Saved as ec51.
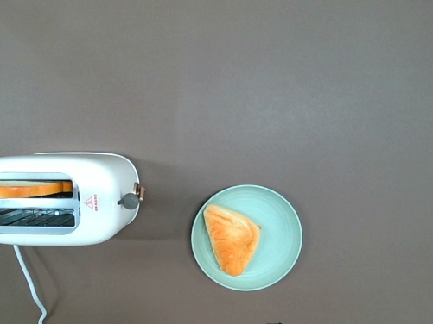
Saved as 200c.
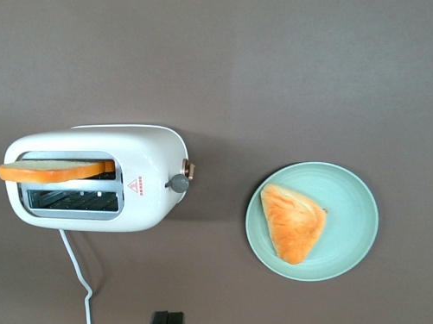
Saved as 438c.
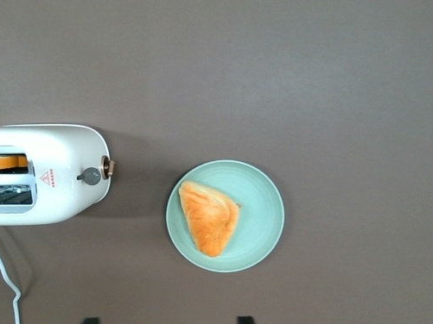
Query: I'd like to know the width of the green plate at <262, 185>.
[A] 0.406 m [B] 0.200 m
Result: B
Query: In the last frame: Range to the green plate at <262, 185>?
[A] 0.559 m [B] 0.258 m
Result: A
